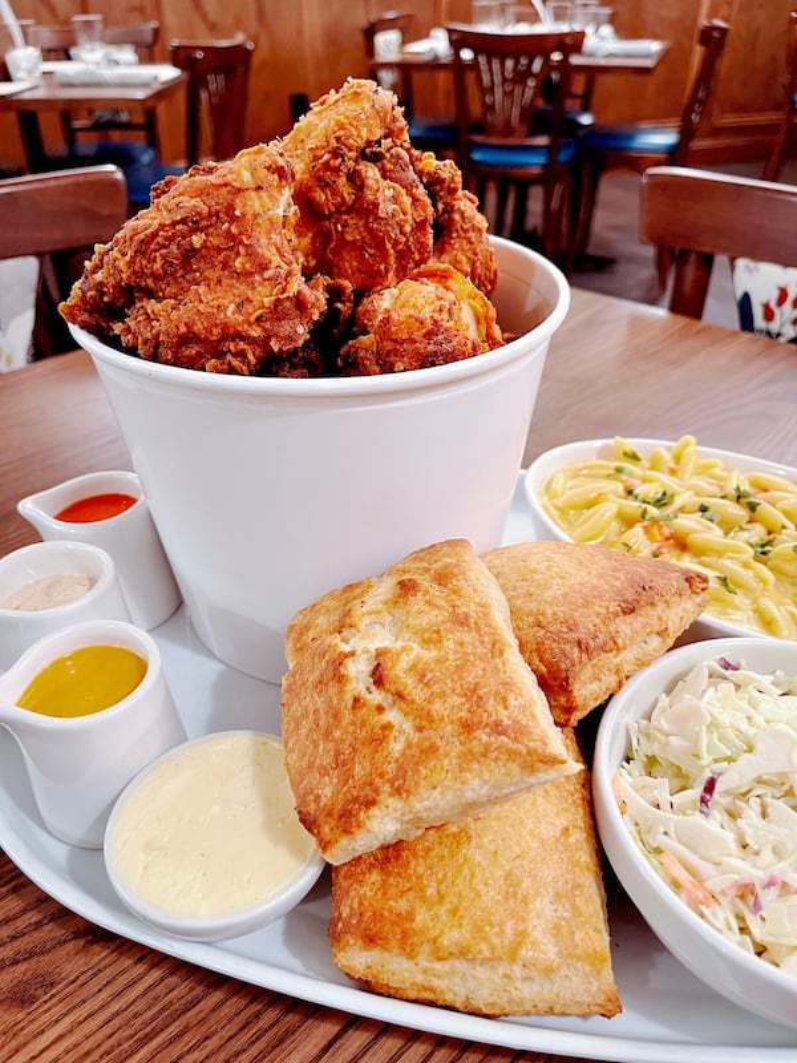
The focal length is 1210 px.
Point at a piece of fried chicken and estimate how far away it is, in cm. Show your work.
Pixel: (207, 270)
Opposite edges: (88, 328), (295, 222)
Span in pixels = √((295 - 88)² + (328 - 222)²) = 233 px
Actual span ≈ 8.2 cm
Distance from the camera = focal length · actual span / span in pixels = 1210 · 8.2 / 233 = 42.6 cm
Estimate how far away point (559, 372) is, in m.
0.768
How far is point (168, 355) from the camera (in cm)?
42.3
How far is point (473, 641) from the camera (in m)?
0.402
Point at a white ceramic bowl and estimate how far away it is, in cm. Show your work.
Pixel: (327, 467)
Opposite edges: (160, 534), (538, 379)
Span in pixels = √((538 - 160)² + (534 - 379)²) = 409 px
Actual span ≈ 15.0 cm
Distance from the camera = focal length · actual span / span in pixels = 1210 · 15.0 / 409 = 44.4 cm
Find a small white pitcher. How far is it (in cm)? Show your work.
Pixel: (114, 540)
Opposite edges: (59, 484), (177, 606)
Span in pixels = √((177 - 59)² + (606 - 484)²) = 170 px
Actual span ≈ 7.4 cm
Distance from the camera = focal length · actual span / span in pixels = 1210 · 7.4 / 170 = 52.7 cm
